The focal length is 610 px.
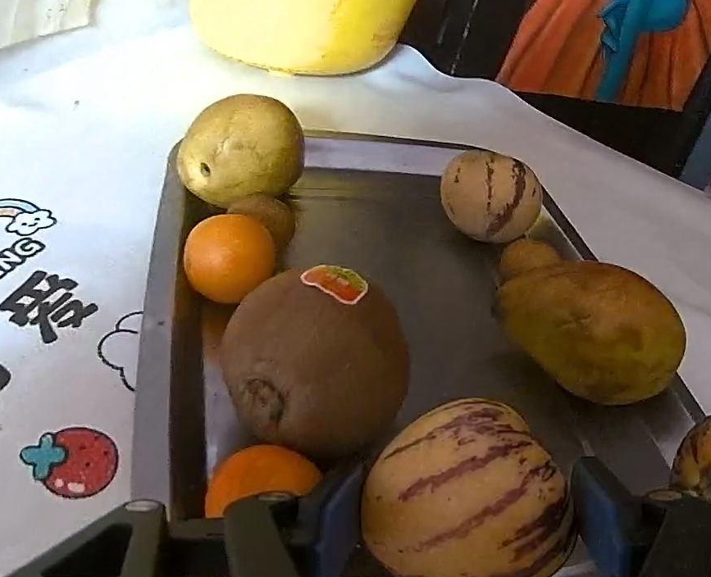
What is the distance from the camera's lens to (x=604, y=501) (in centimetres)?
10.1

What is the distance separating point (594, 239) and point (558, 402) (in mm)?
159

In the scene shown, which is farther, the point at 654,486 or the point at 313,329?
the point at 654,486

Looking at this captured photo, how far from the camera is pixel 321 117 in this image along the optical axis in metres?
0.40

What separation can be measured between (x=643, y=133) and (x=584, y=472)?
119.7 centimetres

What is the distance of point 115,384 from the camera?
0.629 feet

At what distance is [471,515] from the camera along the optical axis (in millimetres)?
114

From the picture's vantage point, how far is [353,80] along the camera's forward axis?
1.525ft

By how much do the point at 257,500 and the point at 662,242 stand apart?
1.158 ft

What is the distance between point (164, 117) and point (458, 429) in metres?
0.30

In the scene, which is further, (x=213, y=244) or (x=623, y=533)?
(x=213, y=244)

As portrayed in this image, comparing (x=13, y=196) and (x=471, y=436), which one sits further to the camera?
(x=13, y=196)

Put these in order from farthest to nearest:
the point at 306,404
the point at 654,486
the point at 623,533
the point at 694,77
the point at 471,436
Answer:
the point at 694,77 > the point at 654,486 > the point at 306,404 > the point at 471,436 > the point at 623,533

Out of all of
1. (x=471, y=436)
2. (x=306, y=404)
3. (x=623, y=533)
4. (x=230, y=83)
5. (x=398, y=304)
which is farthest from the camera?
(x=230, y=83)

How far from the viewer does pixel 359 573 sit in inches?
6.10

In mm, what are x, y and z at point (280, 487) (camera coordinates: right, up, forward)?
(-20, -48, 144)

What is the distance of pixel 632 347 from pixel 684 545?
0.435 feet

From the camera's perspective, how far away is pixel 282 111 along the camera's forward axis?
0.27 meters

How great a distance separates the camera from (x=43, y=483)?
156 millimetres

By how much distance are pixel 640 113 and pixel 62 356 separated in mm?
1154

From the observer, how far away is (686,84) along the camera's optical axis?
109.2 centimetres

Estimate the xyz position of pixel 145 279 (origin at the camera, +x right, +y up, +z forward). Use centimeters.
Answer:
(-8.5, 0.5, 23.6)

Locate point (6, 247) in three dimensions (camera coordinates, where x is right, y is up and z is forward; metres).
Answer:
(-0.153, 0.019, 0.232)
